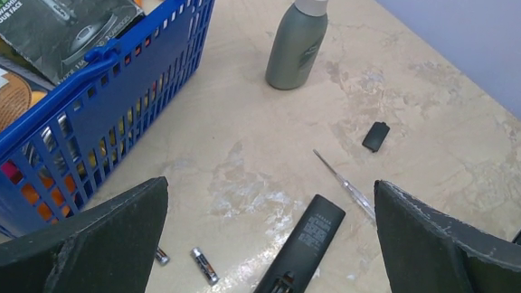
How far must the jaws travel forward to reach the level of the small black cover at (x=376, y=137)?
Approximately 11.1 inches
By how much, and which way, is the small black cover at (x=376, y=137) off to the side of the gripper?
5.9 inches to the right
